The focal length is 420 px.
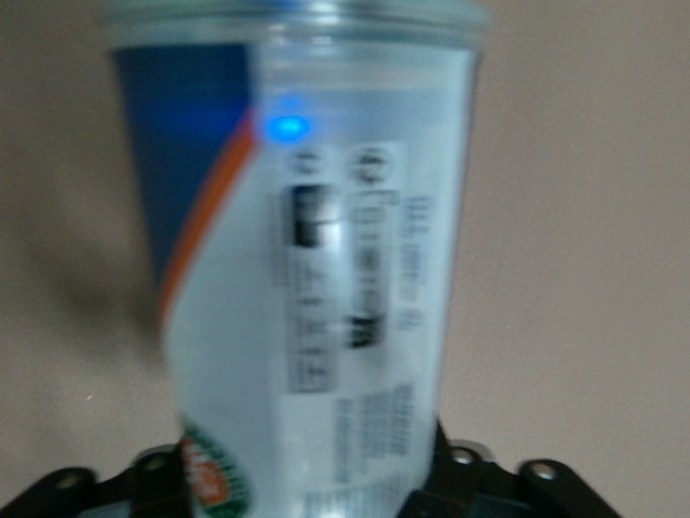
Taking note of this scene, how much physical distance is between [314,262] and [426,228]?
0.094ft

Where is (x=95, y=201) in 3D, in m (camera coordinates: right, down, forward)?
(-0.085, -0.020, 0.140)

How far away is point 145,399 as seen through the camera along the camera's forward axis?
6.45 inches

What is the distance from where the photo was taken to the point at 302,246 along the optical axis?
77 mm

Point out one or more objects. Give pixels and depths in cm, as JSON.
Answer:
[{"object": "can", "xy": [313, 271], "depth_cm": 7.8}]

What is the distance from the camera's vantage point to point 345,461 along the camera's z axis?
9.1 centimetres

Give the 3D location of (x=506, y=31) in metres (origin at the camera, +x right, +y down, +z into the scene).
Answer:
(0.058, -0.084, 0.151)

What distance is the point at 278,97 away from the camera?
7.1 centimetres

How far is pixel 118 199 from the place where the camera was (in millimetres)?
141

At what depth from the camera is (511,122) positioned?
0.161 m

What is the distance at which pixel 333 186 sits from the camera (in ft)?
0.247

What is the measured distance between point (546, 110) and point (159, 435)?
0.202 meters

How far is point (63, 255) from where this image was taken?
5.61 inches

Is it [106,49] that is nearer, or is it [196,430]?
[196,430]

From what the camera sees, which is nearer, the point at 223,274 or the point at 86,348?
the point at 223,274

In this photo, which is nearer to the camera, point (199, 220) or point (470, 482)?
point (199, 220)

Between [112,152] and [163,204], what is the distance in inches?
2.97
